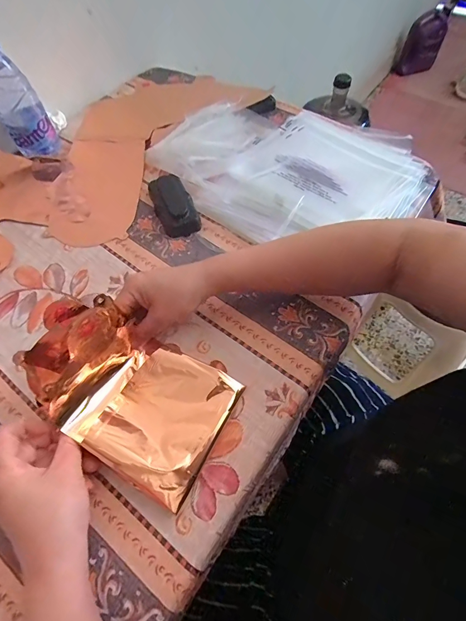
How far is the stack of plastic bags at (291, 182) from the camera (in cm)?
50.6
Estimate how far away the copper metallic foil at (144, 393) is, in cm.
30.9
